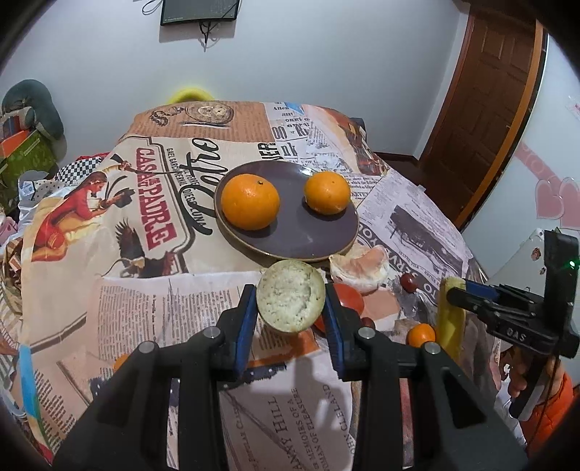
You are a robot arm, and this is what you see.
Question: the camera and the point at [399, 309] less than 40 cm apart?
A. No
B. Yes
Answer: B.

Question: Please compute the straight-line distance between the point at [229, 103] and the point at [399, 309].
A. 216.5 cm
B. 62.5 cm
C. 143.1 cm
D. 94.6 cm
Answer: B.

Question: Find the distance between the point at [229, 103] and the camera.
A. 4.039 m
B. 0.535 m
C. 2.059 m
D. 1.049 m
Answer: B.

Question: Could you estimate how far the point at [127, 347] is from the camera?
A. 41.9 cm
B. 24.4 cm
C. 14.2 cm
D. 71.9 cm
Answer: C.

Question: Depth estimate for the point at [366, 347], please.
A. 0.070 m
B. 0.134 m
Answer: A.

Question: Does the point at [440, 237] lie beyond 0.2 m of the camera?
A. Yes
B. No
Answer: A.

